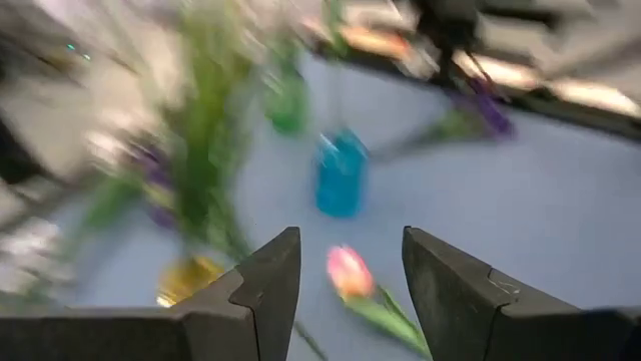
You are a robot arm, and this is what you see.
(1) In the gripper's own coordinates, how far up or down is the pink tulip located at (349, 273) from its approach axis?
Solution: Down by 5.5in.
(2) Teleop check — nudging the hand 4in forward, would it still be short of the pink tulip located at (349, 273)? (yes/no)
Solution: Yes.
